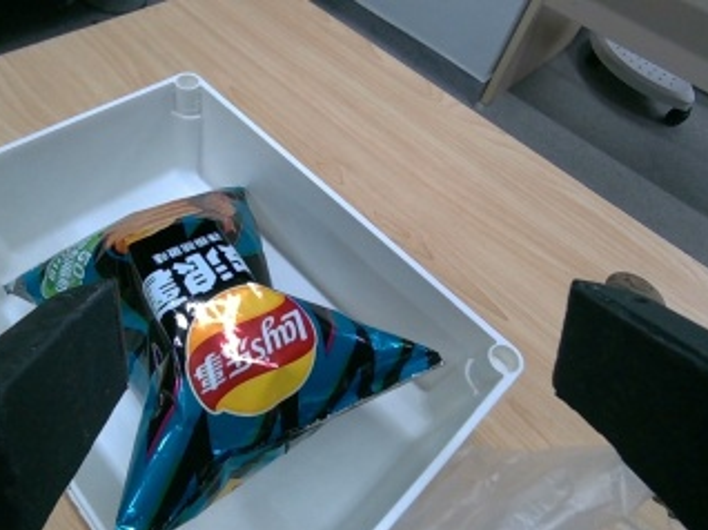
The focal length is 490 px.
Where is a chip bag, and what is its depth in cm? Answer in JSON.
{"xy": [270, 361], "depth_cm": 20.7}
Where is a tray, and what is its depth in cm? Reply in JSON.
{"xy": [165, 145], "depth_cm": 37.0}
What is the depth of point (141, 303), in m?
0.223
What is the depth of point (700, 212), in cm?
131.8
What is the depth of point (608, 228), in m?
0.427
